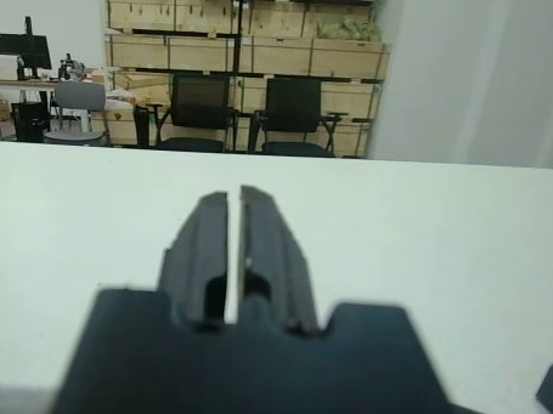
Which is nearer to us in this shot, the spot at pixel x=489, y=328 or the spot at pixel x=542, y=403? spot at pixel x=542, y=403
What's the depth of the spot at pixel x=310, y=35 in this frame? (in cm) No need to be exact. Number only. 287
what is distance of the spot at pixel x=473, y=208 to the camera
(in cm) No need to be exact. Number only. 50
